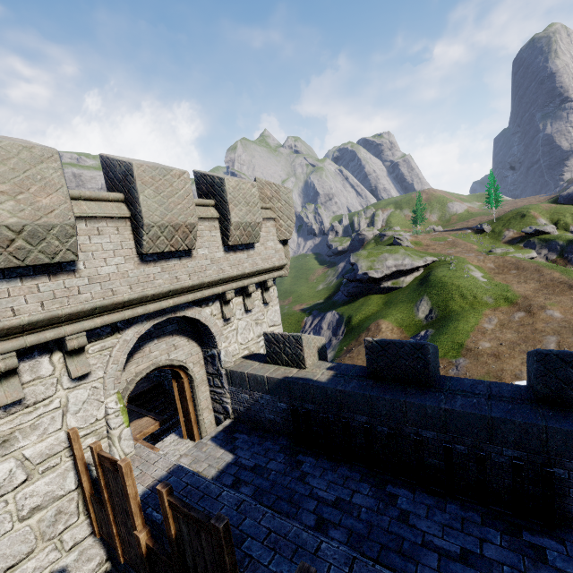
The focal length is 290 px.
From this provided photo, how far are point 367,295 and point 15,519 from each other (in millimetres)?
48390

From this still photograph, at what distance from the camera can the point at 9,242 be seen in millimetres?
4184

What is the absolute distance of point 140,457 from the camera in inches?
240

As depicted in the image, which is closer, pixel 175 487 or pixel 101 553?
pixel 175 487

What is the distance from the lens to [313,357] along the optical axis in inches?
313

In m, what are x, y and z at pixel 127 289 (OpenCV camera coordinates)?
(-3.30, 0.07, 5.95)

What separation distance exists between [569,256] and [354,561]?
56.7m

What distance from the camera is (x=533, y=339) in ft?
85.3

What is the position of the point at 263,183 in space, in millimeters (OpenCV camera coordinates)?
(-802, -3603, 10070)

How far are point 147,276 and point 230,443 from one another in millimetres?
4953

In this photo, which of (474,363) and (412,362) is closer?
(412,362)

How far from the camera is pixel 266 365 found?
8297 millimetres

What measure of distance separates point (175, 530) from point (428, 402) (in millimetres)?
4603

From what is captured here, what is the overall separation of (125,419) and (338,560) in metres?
4.82

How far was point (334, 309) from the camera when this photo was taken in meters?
51.5

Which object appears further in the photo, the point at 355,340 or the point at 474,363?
the point at 355,340

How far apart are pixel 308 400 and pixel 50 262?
5902mm

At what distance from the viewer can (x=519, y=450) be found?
15.6 ft

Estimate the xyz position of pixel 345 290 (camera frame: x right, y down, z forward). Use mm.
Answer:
(11028, 758, 53875)

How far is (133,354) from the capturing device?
719 cm

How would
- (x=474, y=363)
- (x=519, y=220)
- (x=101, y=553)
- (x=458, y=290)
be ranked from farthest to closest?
(x=519, y=220), (x=458, y=290), (x=474, y=363), (x=101, y=553)

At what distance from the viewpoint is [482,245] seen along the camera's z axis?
51.3m

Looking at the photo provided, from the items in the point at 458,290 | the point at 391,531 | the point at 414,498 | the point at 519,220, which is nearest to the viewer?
the point at 391,531
